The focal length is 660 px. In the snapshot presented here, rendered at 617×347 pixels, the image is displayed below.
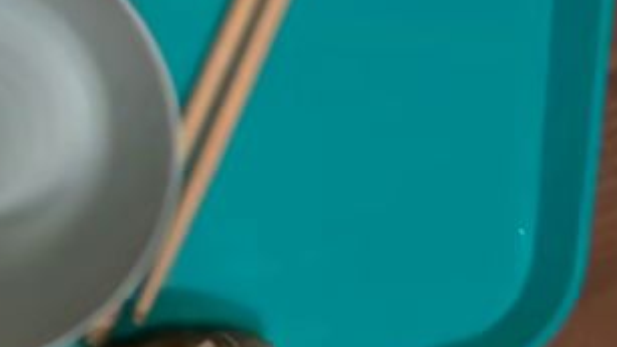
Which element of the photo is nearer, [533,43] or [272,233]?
[272,233]

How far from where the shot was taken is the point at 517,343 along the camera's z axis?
0.989ft

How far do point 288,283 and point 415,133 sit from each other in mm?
76

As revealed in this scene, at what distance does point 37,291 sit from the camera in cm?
18.7

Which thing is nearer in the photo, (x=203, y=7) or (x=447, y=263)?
(x=203, y=7)

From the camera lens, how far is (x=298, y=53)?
0.770 ft

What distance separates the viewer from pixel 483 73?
0.272 metres

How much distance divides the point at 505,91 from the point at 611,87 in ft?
0.188

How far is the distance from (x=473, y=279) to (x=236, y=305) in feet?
0.359

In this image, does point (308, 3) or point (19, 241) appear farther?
point (308, 3)

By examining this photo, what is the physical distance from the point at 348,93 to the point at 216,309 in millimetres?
95

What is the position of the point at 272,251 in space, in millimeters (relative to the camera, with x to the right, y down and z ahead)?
(-14, 30, 249)

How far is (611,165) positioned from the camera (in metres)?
0.317

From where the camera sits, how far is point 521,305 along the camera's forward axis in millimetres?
310

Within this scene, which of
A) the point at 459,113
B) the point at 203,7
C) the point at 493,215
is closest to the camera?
the point at 203,7

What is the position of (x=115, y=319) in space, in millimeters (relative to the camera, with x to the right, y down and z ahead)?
(-69, 53, 226)

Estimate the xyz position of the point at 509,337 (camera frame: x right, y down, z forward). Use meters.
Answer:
(0.087, 0.073, 0.303)

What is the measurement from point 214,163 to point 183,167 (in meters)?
0.011

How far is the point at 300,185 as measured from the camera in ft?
0.813

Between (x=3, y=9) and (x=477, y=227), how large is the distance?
20.5 centimetres

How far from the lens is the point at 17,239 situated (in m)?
0.198

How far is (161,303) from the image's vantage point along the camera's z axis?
0.234 metres

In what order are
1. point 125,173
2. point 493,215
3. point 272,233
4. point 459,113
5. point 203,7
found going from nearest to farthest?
point 125,173, point 203,7, point 272,233, point 459,113, point 493,215
